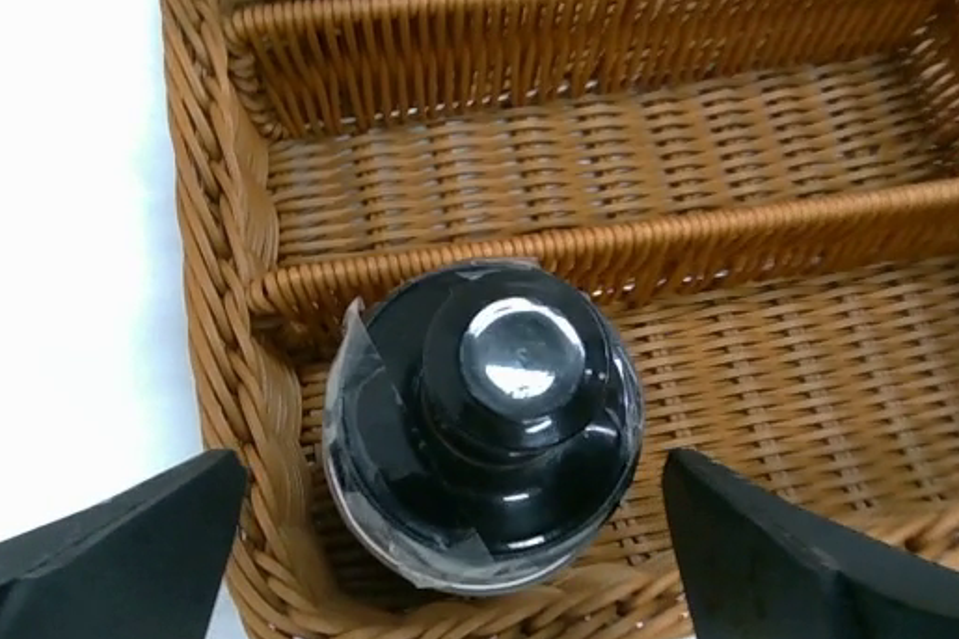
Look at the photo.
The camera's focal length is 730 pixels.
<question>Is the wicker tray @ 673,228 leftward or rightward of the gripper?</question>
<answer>right</answer>
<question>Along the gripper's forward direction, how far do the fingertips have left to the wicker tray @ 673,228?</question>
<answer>~8.1 cm</answer>
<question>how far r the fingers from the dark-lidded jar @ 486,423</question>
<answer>~4.7 cm</answer>
